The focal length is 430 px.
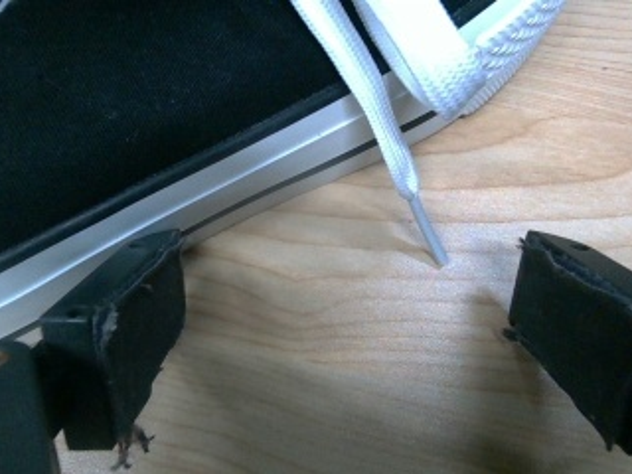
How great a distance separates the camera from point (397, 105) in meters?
0.11

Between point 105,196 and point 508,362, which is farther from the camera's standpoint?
point 508,362

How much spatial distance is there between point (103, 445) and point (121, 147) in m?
0.05

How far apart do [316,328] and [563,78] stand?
11.7 cm

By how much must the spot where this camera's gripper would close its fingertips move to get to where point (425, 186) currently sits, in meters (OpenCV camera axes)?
(0.025, -0.021, 0.010)

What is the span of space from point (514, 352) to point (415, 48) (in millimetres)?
72

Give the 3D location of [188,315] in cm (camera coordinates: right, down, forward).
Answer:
(-3.1, 1.9, 10.5)

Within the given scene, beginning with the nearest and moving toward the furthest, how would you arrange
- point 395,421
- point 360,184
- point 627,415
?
point 627,415, point 395,421, point 360,184

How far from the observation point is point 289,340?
102 millimetres

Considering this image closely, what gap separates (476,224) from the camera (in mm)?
117

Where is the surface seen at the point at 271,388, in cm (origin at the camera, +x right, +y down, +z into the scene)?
(-1.0, 3.4, 9.7)

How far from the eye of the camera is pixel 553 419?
0.10m

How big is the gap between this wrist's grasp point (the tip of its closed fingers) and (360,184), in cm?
2.4

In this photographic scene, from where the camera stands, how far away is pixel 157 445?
3.59 inches

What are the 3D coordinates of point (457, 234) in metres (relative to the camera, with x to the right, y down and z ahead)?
(0.038, -0.001, 0.116)

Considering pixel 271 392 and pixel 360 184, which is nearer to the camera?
pixel 271 392

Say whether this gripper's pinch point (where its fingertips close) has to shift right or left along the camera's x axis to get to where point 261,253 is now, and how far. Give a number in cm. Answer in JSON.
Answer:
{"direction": "left", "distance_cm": 2.0}

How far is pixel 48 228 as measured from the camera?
0.255 feet

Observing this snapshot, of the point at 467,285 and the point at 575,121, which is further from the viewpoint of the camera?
the point at 575,121

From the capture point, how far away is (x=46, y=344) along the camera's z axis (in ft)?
0.19

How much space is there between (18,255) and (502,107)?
0.14 m

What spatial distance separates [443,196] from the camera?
12.1 centimetres

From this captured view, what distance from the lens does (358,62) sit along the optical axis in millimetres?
91

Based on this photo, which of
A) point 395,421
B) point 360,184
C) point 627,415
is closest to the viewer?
point 627,415

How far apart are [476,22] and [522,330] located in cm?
7.7

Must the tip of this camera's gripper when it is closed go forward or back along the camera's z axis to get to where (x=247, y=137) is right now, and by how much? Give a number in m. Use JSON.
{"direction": "back", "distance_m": 0.023}
